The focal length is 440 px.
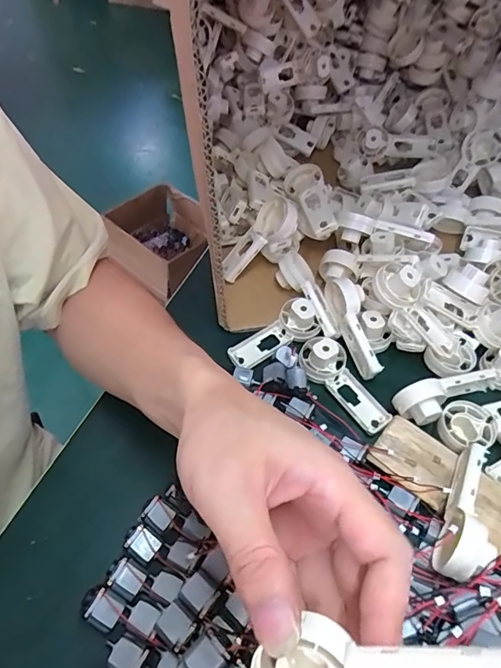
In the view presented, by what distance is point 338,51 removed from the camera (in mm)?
549

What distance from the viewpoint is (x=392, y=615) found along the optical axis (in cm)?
15.7

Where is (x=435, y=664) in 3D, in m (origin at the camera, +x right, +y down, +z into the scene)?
(0.059, 0.105, 0.141)

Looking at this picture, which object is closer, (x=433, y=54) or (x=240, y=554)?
(x=240, y=554)

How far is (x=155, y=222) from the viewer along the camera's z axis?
53.76 inches

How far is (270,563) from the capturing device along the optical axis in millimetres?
166

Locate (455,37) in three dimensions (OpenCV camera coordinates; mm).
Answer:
(247, -357, 532)

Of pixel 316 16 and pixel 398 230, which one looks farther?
pixel 316 16

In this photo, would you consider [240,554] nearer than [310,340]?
Yes

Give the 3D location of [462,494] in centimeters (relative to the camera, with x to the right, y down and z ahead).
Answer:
(13.7, 10.3, 28.5)

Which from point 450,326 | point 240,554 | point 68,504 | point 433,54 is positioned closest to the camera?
point 240,554

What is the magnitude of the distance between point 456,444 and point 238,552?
0.739ft

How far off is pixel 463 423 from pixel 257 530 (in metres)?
0.24

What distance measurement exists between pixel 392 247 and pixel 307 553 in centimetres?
29.9

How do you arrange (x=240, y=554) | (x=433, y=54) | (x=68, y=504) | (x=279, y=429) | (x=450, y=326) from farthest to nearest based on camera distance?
(x=433, y=54) → (x=450, y=326) → (x=68, y=504) → (x=279, y=429) → (x=240, y=554)

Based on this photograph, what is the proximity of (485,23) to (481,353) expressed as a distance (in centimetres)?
44.6

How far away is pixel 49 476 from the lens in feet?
1.12

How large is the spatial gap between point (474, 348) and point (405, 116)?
335 millimetres

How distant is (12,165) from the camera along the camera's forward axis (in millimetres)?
288

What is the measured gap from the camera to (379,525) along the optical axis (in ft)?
0.57

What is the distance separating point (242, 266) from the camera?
0.42 m

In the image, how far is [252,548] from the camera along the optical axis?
0.551ft

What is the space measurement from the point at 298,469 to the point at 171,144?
2455 millimetres
